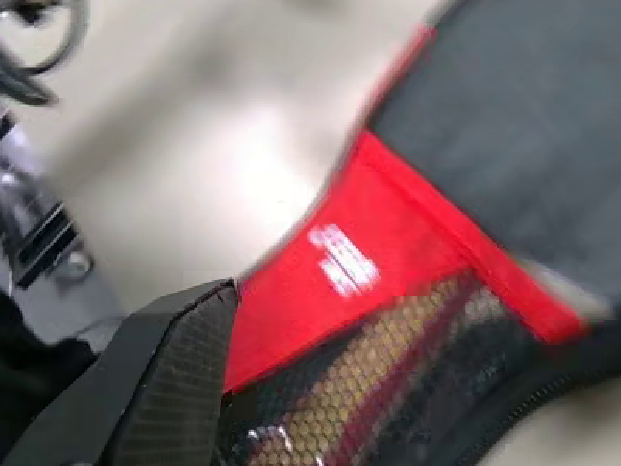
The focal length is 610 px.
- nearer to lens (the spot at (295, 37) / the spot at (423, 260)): spot at (423, 260)
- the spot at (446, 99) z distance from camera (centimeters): 24
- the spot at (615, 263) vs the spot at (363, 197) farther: spot at (363, 197)
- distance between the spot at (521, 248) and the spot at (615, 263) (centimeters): 3
